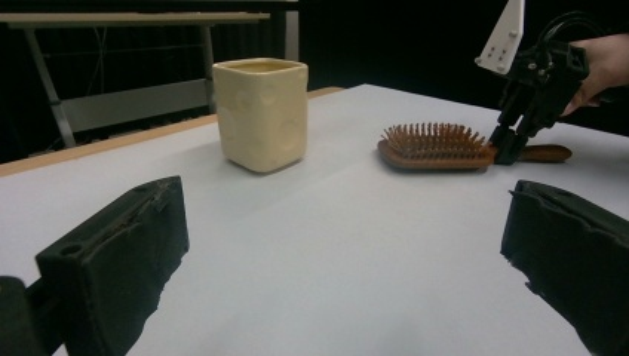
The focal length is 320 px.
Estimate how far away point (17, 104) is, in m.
1.426
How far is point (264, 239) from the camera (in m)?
0.260
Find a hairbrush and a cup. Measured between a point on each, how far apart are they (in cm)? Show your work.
Hairbrush: pixel (417, 146), depth: about 38.0 cm
Cup: pixel (260, 92), depth: about 30.8 cm
Offset in the image plane: about 17.9 cm
Depth offset = 38.0 - 30.8 = 7.2 cm
Total distance = sqrt(offset in the image plane^2 + depth offset^2) = sqrt(17.9^2 + 7.2^2) = 19.3 cm
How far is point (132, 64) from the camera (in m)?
1.714
